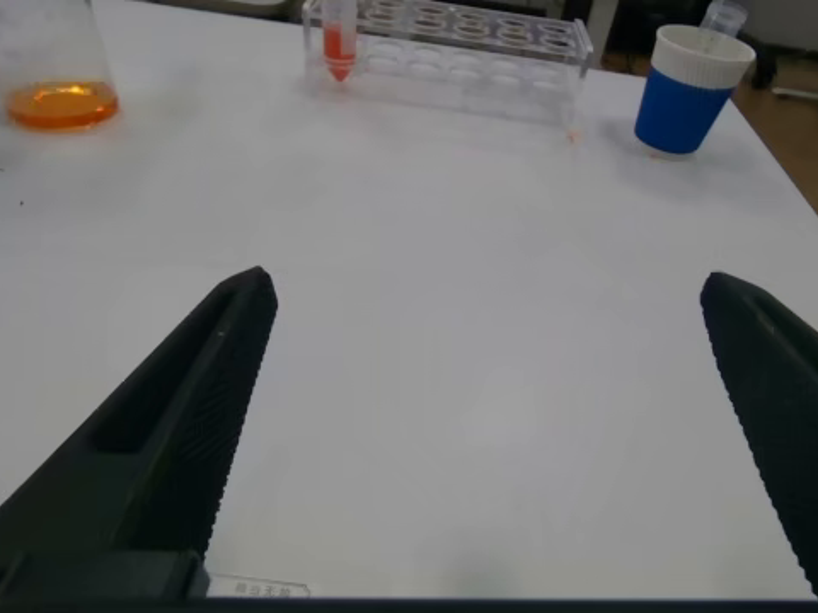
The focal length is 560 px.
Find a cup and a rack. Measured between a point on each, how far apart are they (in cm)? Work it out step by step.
Cup: pixel (689, 85), depth ≈ 43.6 cm
Rack: pixel (469, 31), depth ≈ 48.0 cm
Offset in the image plane ≈ 18.4 cm
Depth offset = 48.0 - 43.6 = 4.4 cm
Straight-line distance = √(offset in the image plane² + depth offset²) = √(18.4² + 4.4²) = 18.9 cm
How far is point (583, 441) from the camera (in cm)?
26.8
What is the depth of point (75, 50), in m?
0.38
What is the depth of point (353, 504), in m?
0.23
